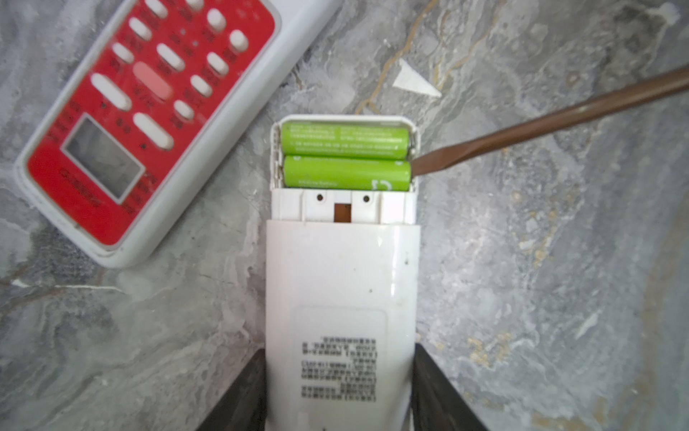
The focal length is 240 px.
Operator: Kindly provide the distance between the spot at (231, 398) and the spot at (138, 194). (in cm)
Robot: They're about 6.9 cm apart.
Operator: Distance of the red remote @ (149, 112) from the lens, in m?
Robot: 0.081 m.
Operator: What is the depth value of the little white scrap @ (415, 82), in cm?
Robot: 9.3 cm or so.
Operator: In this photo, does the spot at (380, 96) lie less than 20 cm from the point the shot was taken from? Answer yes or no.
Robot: Yes.
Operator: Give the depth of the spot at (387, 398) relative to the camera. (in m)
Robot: The depth is 0.081 m.
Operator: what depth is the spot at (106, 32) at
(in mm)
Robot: The camera is 81 mm from the spot at (106, 32).
